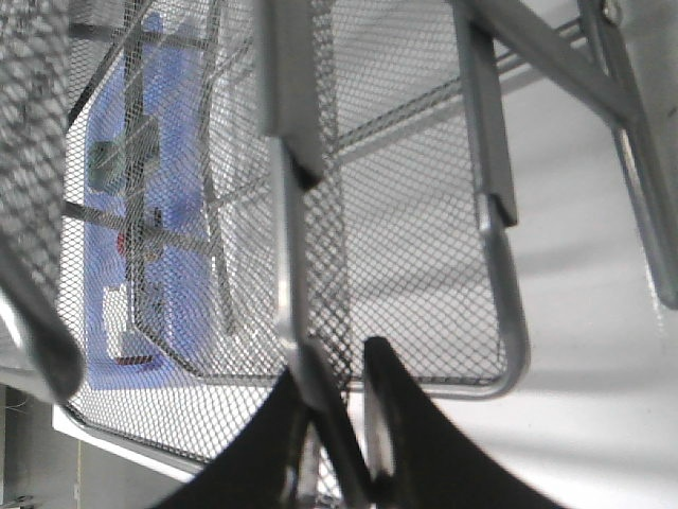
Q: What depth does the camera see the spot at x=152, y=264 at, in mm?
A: 273 millimetres
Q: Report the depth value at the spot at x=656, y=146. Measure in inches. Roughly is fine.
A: 7 inches
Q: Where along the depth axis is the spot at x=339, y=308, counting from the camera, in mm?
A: 90 millimetres
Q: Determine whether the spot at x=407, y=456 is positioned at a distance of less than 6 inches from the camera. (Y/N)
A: Y
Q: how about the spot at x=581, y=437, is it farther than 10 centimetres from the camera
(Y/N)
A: Y
